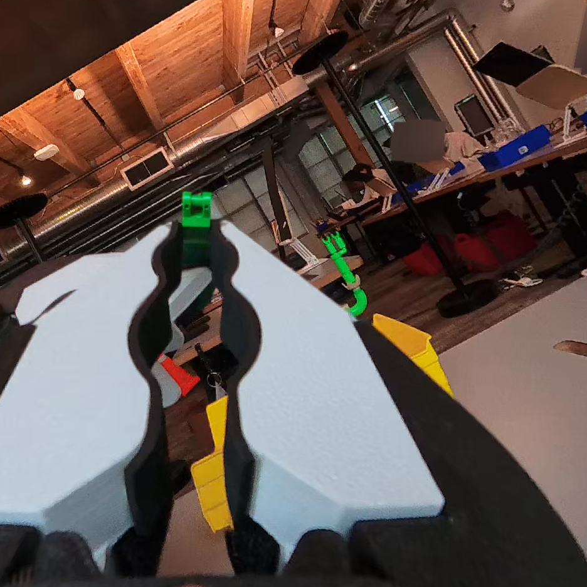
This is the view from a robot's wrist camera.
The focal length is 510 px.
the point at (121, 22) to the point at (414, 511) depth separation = 2.564 m
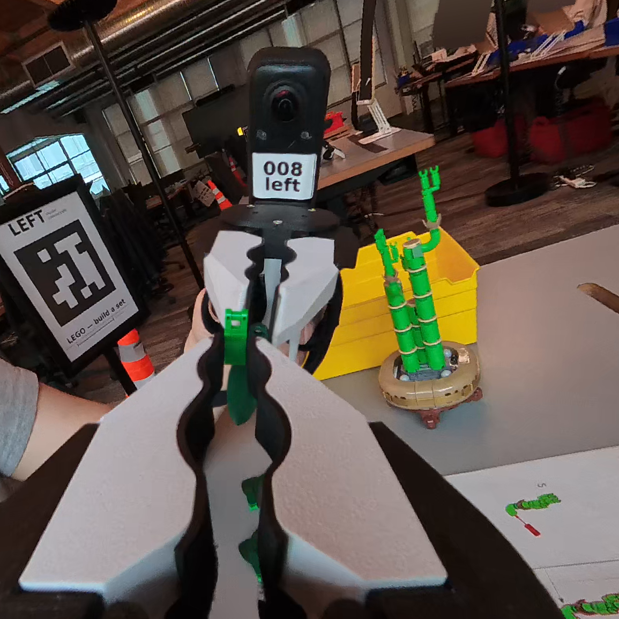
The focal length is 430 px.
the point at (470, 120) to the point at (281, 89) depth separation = 4.285 m
